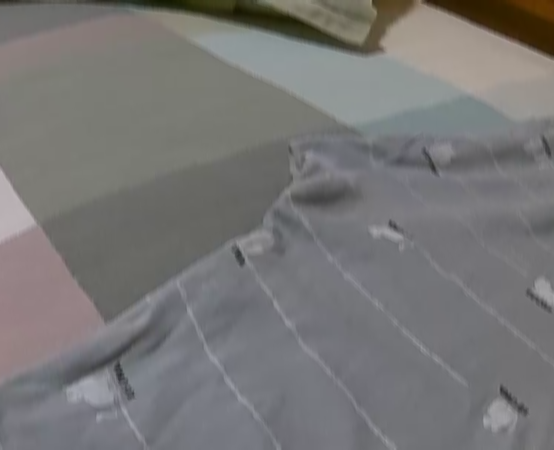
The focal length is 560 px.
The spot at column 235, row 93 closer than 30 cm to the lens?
nope
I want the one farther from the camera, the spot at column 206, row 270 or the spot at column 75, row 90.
the spot at column 75, row 90
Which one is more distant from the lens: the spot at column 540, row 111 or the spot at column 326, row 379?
the spot at column 540, row 111
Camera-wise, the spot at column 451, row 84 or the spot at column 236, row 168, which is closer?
the spot at column 236, row 168
